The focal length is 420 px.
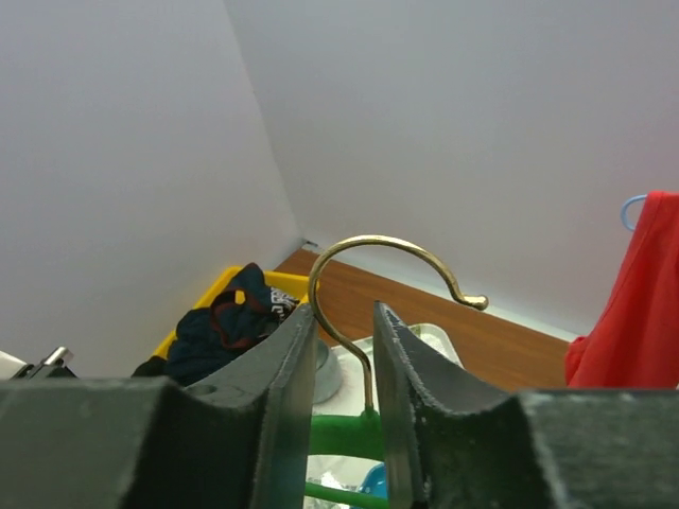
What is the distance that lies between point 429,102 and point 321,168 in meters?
0.317

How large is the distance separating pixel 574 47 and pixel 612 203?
21.6 centimetres

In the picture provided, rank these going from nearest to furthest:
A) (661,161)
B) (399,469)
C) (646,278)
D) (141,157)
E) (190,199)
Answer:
(399,469) < (646,278) < (661,161) < (141,157) < (190,199)

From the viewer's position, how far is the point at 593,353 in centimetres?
43.5

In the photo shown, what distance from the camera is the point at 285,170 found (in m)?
0.993

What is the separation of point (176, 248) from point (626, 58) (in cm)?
79.8

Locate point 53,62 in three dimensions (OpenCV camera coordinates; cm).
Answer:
(-44.0, -29.7, 61.5)

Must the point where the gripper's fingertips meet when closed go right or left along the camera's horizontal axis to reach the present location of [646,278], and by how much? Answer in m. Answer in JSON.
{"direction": "right", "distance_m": 0.263}

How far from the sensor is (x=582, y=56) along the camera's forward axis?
1.617 ft

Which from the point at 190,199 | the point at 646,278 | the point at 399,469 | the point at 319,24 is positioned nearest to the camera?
the point at 399,469

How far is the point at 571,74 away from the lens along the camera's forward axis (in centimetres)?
51.2

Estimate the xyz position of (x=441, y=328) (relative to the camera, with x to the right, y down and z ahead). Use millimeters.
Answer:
(178, 127, 791)

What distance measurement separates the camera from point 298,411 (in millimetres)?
101

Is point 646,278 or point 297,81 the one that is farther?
point 297,81

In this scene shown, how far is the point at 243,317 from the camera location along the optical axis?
2.501 ft

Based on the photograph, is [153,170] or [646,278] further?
[153,170]

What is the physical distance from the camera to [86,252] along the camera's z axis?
71.9 centimetres

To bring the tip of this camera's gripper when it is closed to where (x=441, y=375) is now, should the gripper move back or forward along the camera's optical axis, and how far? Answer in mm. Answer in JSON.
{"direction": "back", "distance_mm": 68}

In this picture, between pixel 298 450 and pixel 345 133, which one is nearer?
pixel 298 450

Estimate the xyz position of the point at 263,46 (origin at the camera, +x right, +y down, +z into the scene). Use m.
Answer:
(-0.161, -0.412, 0.794)

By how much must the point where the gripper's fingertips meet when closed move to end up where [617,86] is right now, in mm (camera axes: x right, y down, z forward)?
(322, -225, 340)

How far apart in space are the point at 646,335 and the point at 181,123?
793mm

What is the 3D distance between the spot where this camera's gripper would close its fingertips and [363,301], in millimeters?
744

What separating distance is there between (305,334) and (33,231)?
726 mm

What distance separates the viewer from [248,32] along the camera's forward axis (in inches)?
31.32

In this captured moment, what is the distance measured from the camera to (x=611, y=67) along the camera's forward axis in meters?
0.482

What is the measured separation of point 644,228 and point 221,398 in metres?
0.382
